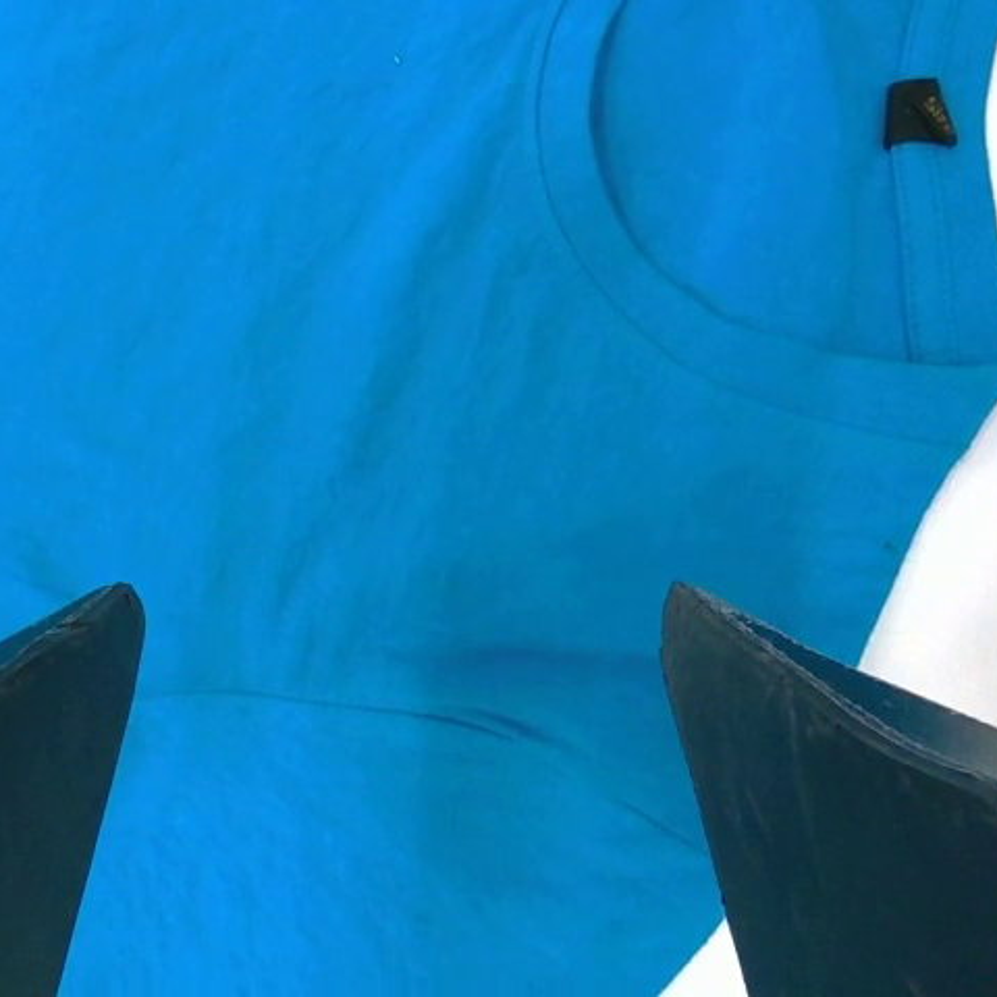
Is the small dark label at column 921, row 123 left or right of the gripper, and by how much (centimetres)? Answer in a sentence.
Compared with the fingertips, the small dark label at column 921, row 123 sits off to the side by 13.1 cm to the right.
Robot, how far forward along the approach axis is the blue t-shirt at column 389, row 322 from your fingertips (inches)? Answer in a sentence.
Counting only the direction the gripper points, the blue t-shirt at column 389, row 322 is ahead of the jaw tips by 4.4 in.
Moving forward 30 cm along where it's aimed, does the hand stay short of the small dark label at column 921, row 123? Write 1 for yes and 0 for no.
0
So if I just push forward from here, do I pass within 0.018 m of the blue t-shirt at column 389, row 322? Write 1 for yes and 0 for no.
0
